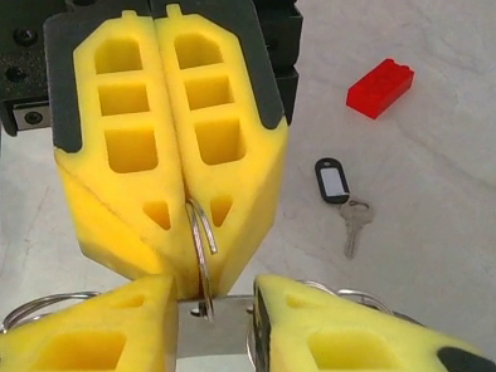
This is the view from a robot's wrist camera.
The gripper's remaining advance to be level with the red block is fourteen inches.
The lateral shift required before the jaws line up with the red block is six inches right.
